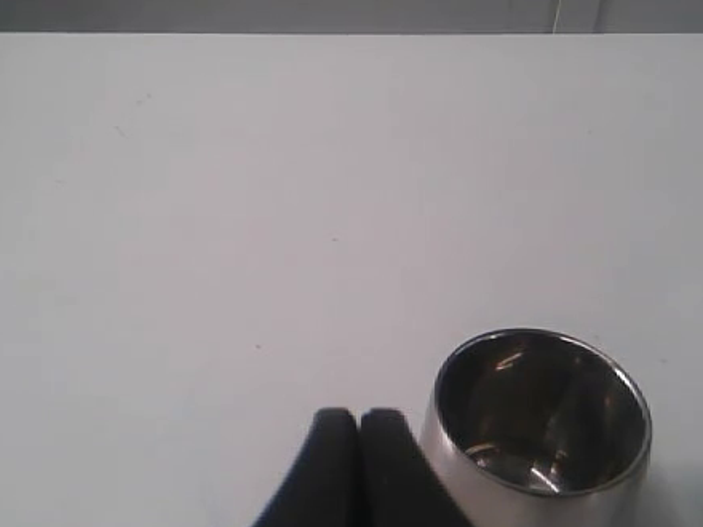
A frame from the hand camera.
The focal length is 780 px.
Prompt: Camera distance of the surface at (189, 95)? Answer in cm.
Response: about 56.2 centimetres

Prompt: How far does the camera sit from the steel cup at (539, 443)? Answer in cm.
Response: about 29.2 centimetres

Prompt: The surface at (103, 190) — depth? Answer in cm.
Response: about 46.2 centimetres

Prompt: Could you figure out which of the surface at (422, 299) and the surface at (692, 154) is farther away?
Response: the surface at (692, 154)

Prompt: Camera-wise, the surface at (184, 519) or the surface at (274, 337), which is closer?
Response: the surface at (184, 519)

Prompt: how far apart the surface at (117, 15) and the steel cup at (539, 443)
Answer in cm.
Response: about 83.9 centimetres

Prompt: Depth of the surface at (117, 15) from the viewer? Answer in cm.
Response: about 95.7 centimetres

